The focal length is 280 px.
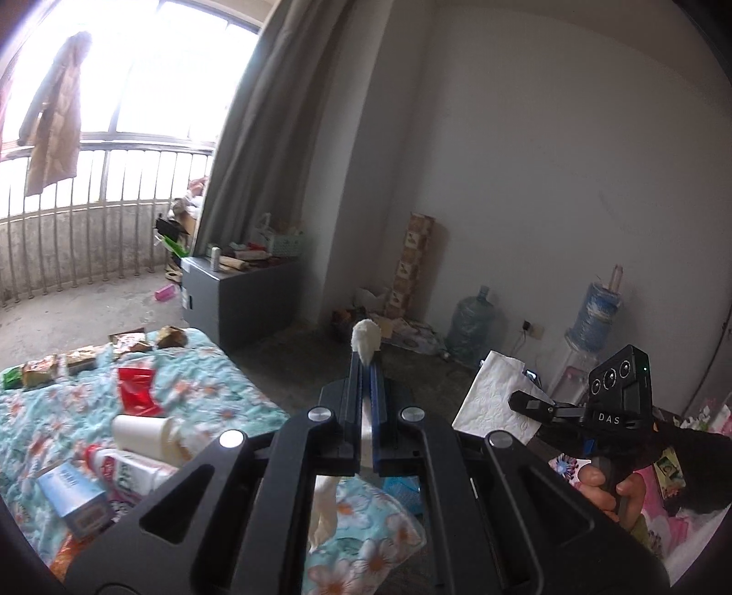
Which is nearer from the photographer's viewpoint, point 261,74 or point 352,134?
point 261,74

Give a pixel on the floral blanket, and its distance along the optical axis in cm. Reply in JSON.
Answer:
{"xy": [215, 394], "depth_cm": 39.7}

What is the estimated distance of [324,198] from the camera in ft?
5.07

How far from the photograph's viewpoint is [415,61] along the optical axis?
1.51m

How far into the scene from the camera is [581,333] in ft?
4.34

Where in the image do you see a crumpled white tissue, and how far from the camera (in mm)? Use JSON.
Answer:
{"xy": [365, 341], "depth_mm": 114}

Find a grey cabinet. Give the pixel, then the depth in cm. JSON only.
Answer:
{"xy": [243, 293], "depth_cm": 122.9}

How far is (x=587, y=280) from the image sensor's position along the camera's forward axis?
1.42 metres

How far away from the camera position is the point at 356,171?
1.50m

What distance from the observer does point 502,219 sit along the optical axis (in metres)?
1.65

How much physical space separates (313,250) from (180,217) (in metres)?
0.96

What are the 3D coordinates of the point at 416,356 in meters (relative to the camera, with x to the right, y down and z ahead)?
(0.292, 0.393, 1.659)

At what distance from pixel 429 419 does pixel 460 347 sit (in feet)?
5.65

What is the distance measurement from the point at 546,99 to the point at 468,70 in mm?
607

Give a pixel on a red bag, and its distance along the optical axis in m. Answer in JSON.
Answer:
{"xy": [135, 382], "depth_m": 0.307}

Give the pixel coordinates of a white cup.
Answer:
(137, 430)

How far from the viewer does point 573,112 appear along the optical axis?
4.037ft

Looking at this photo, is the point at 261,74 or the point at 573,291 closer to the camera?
the point at 261,74

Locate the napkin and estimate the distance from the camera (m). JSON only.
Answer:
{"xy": [492, 398], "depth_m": 0.223}

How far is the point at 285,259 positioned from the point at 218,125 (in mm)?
1510

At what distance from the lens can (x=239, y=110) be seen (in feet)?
3.46

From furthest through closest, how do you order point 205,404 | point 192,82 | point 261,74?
point 192,82, point 261,74, point 205,404

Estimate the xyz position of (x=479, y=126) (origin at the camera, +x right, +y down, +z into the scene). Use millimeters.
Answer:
(764, -1131, 1573)
